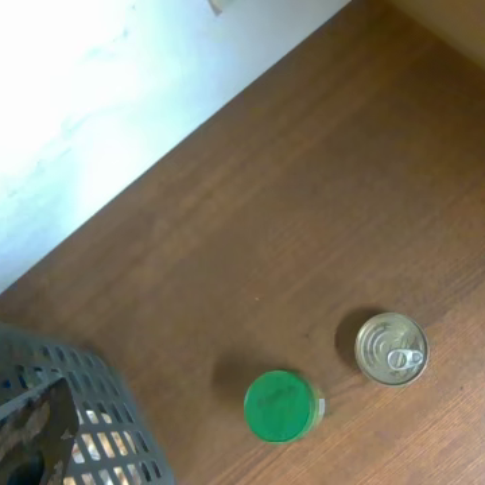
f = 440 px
Question: Estimate the true distance between the green-lidded jar at (280, 407) and the tin can at (391, 346).
Options: 3 inches | 20 inches | 5 inches | 10 inches
Answer: 5 inches

Question: What does the tin can measure across?
Options: 1 inch | 6 inches | 3 inches
Answer: 3 inches

Question: depth from camera for the tin can
Options: 87 inches | 40 inches | 18 inches
Answer: 18 inches

Question: Estimate depth: the green-lidded jar.
Options: 9 inches | 16 inches | 5 inches
Answer: 16 inches

